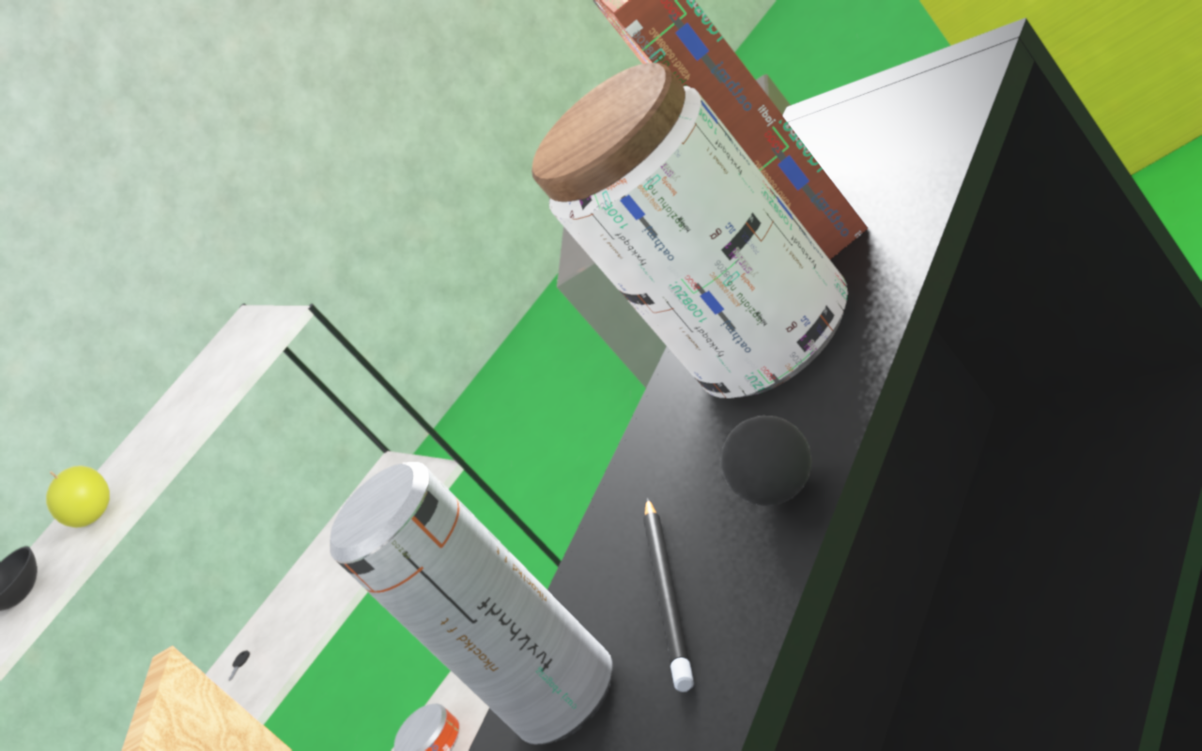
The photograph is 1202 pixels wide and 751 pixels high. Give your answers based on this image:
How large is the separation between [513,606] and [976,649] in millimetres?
390

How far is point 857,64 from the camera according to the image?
4425mm

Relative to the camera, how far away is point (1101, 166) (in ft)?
3.471

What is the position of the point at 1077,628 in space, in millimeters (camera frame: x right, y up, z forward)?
(261, -139, 1046)

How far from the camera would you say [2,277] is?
3.901 m

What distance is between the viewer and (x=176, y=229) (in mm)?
4108

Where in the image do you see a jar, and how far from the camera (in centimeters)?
(690, 232), 86.8 centimeters

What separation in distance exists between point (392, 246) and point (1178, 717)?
3.271 metres

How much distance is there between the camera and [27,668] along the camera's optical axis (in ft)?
12.985

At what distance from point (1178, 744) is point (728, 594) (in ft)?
1.923

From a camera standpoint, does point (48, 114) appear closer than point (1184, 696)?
No

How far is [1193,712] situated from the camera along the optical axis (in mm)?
1292

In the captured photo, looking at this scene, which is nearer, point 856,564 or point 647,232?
point 647,232

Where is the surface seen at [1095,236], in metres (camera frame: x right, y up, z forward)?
(0.284, 0.080, 1.097)

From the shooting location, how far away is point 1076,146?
1.054 meters

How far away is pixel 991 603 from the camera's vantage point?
1105mm

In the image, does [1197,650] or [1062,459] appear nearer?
[1062,459]

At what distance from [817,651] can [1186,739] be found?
14.41 inches
